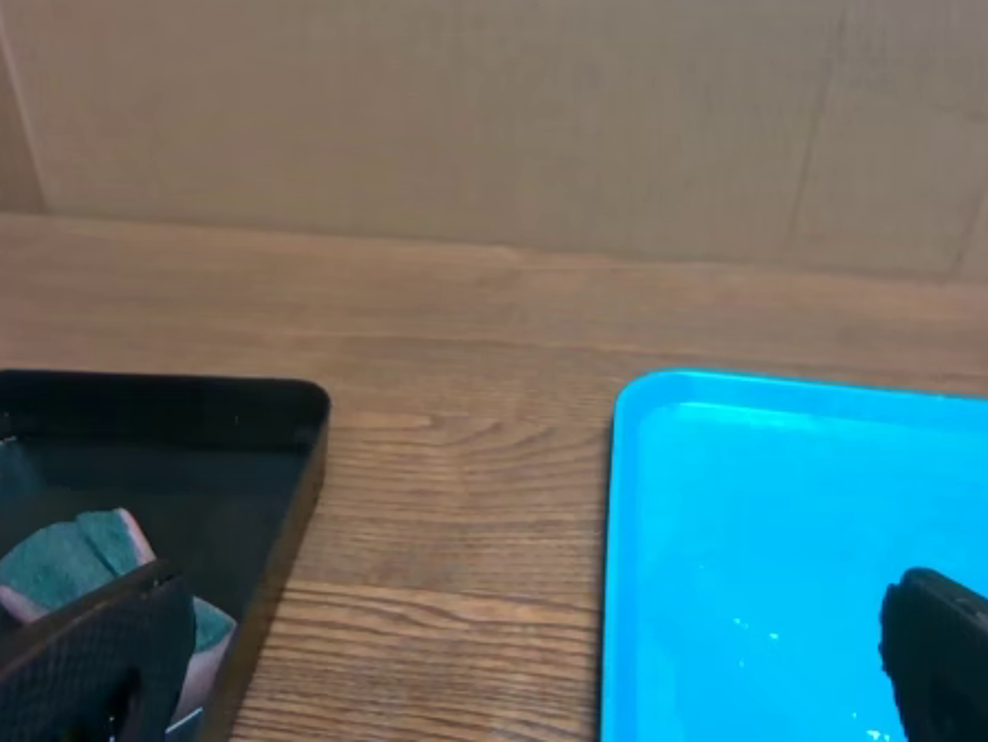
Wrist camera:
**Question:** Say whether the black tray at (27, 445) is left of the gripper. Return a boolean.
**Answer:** True

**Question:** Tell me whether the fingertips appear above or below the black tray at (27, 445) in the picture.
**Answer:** Below.

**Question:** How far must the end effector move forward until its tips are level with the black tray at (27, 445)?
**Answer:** Approximately 228 millimetres.

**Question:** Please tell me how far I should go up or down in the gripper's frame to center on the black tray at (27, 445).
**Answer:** 130 millimetres down.

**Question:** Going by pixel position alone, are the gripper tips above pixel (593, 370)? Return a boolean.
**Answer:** False.

